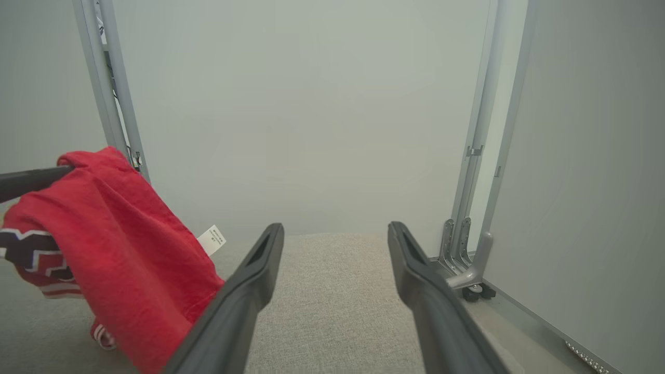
Query: Find the depth of point (615, 234). Use millimeters. Number only.
Result: 493
Query: Camera-wise, point (363, 201) or point (87, 221), which is closer?
Result: point (87, 221)
Query: At what distance from the camera does point (532, 62) appear? Use millimeters. Number only.
Result: 633
Query: From where this photo was taken, how far away is point (130, 350)? Use millimeters. Number only.
Result: 159
Query: Is point (174, 200) less than 300 millimetres from the camera?
Result: No.
Query: distance from camera to point (514, 247)? Use millimeters. Number only.
Result: 717
